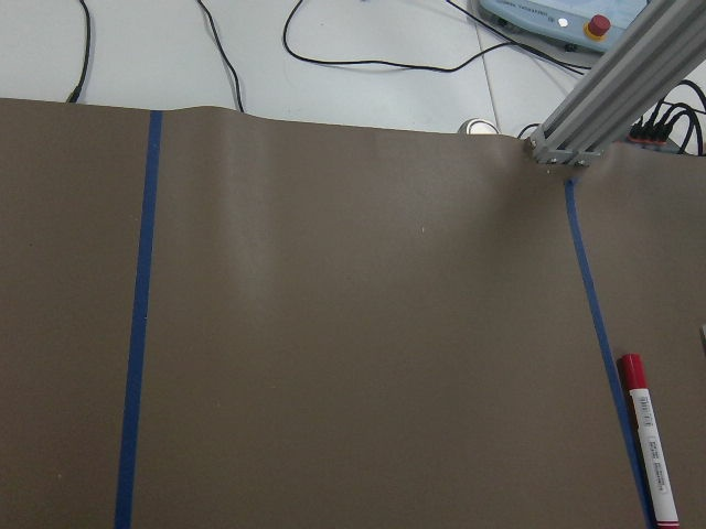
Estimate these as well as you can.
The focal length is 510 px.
[request] From this vantage point, how far off is pixel (324, 301)?
A: 16.3 cm
B: 42.4 cm
C: 26.3 cm
[reply] B
[request] How far away from the viewer does pixel (450, 360) sit?
A: 10.7 cm
B: 5.4 cm
C: 42.9 cm
D: 21.5 cm
[reply] C
[request] What is the direct line distance between pixel (408, 347) and pixel (161, 103)?
A: 40.2 cm
B: 19.0 cm
[reply] A
[request] Find the depth of pixel (462, 182).
A: 109.7 cm
B: 50.1 cm
C: 162.2 cm
D: 74.1 cm
[reply] B
[request] Is pixel (84, 122) less than 70 cm away from where the picture was taken?
A: Yes
B: No
[reply] A
[request] the depth at pixel (100, 233)?
A: 17.8 cm
B: 40.5 cm
C: 11.8 cm
D: 26.8 cm
[reply] B
[request] From where this photo was taken, how far away is pixel (408, 347)?
A: 352.3 cm
B: 174.1 cm
C: 86.0 cm
D: 42.5 cm
[reply] D
